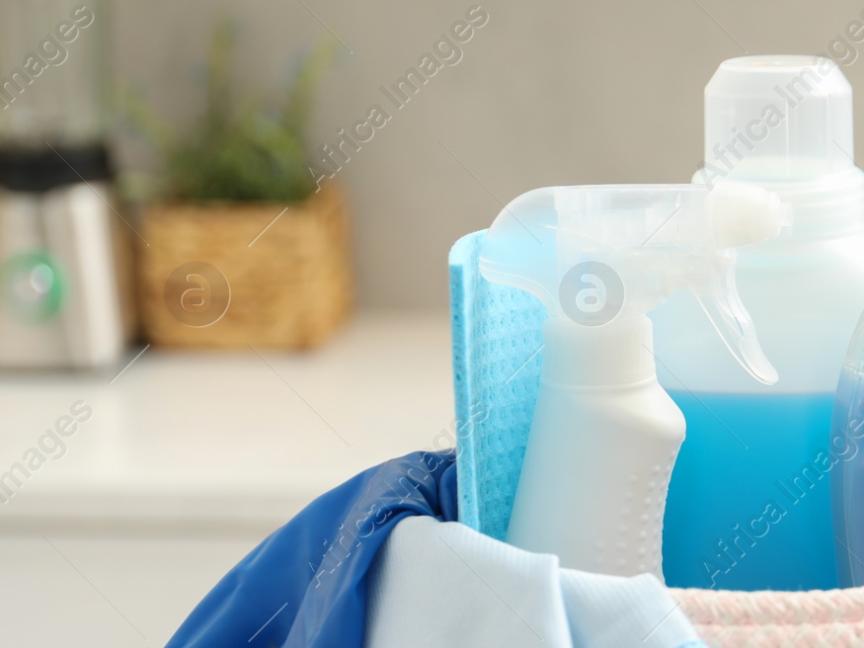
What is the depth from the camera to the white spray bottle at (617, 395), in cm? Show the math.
Opposite edges: (632, 185), (632, 576)
Physical size across the line of sight ~ 13.6 cm
Size in pixels = 576 - 185 = 391 px
Focal length ~ 4160 px
Depth = focal length * physical size / size in pixels = 4160 * 13.6 / 391 = 144.7 cm
